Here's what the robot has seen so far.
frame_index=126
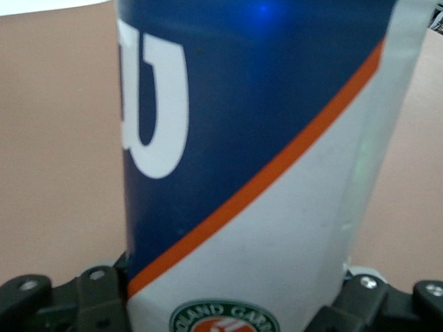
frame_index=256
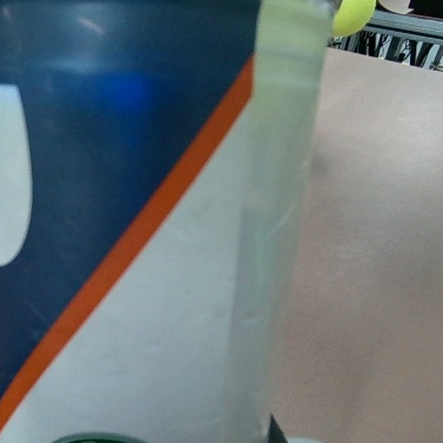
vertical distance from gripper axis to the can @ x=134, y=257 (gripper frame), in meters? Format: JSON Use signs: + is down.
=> {"down_m": -0.068}
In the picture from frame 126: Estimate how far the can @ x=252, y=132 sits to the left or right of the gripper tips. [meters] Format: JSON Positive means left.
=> {"left_m": -0.010}
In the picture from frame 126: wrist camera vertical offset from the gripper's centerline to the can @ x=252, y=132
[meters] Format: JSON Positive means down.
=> {"down_m": -0.070}
